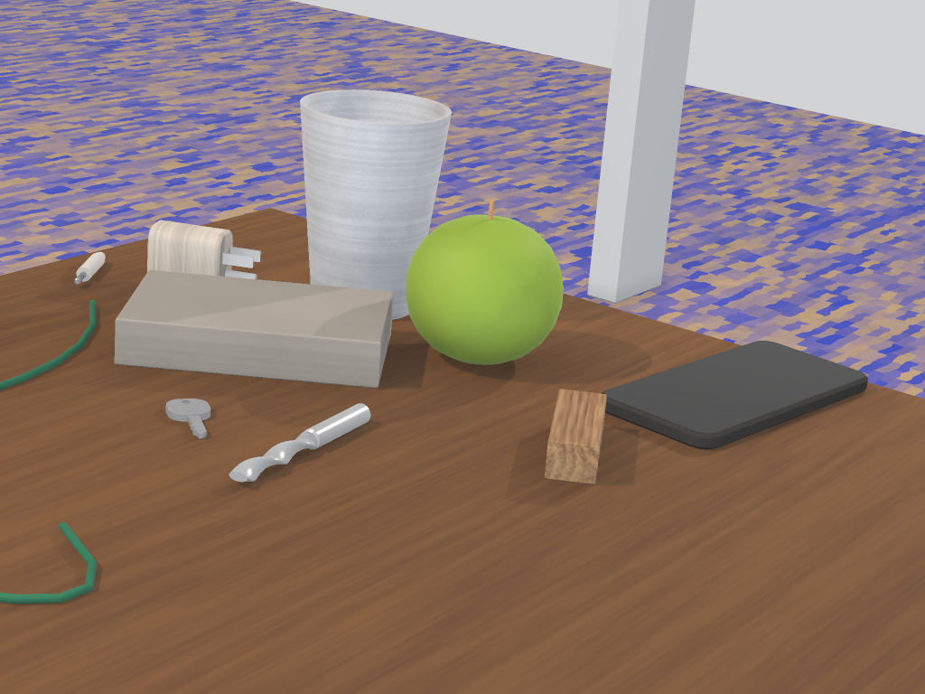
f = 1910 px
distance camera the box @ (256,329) Somewhere near 960 mm.
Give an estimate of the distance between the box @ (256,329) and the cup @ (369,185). Straight line: 117 mm.
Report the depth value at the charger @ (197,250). Depth: 1069 mm.
